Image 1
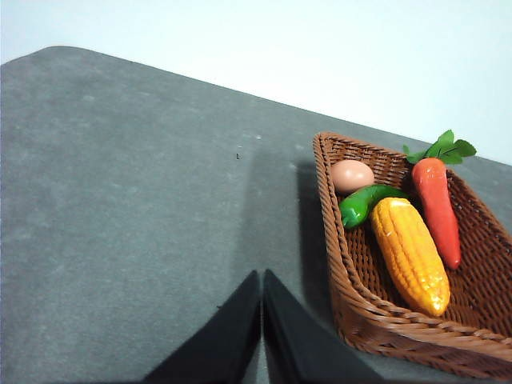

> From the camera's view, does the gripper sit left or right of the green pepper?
left
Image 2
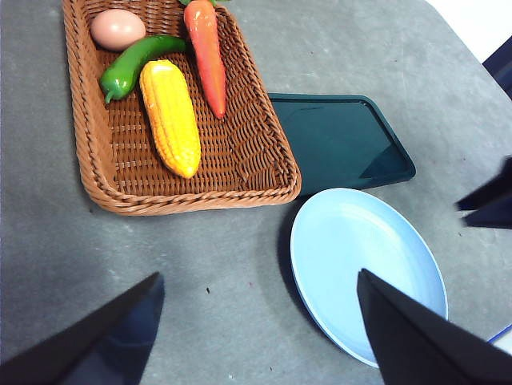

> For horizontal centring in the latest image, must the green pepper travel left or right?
right
